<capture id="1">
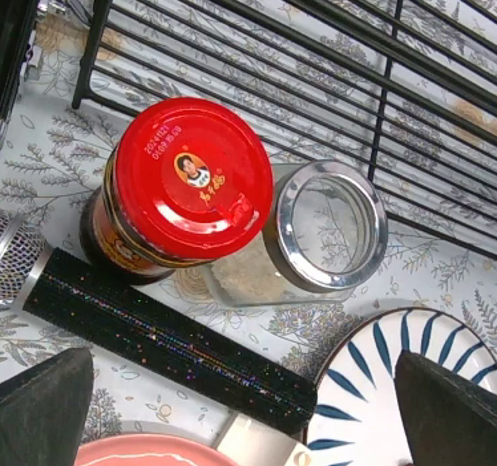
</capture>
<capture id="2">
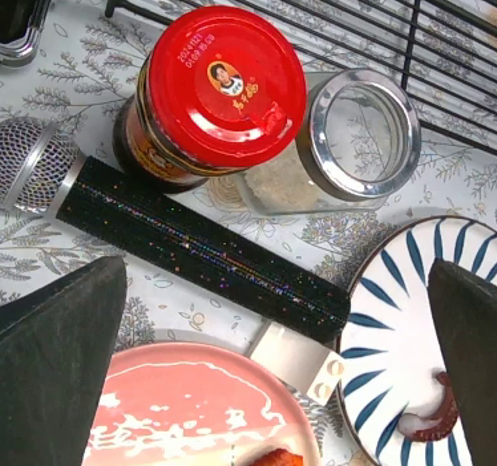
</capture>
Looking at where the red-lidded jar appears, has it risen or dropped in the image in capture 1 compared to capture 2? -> dropped
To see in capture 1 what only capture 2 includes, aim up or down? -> down
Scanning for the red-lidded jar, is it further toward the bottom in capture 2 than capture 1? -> no
